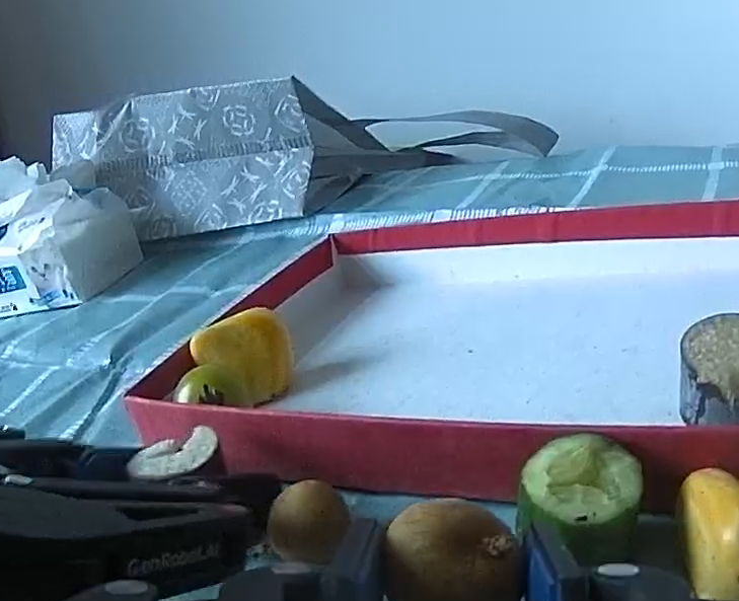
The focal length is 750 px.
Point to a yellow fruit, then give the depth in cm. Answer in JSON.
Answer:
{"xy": [733, 534], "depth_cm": 15.3}

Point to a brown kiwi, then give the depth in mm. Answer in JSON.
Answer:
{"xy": [453, 565], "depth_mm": 119}

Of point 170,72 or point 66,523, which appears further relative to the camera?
point 170,72

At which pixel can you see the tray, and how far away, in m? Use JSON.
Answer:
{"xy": [459, 441], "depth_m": 0.225}

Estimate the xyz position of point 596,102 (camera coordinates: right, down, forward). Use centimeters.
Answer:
(23.5, -21.1, 75.4)

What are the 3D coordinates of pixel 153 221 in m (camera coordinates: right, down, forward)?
(-0.193, -0.072, 0.656)

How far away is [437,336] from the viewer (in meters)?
0.353

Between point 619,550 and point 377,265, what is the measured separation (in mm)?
278

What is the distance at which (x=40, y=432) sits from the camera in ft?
1.233

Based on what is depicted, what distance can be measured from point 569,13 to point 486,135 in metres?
0.208

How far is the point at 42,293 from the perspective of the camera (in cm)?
58.5

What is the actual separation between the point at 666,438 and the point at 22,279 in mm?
543

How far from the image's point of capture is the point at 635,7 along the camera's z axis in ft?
2.265

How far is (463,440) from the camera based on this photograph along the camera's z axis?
8.82 inches

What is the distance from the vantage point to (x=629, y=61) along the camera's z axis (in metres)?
0.718

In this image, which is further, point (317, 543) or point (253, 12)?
point (253, 12)

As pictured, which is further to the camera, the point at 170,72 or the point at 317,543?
the point at 170,72

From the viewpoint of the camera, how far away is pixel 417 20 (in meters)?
0.813

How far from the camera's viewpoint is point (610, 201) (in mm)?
493

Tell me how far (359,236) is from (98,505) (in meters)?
0.287
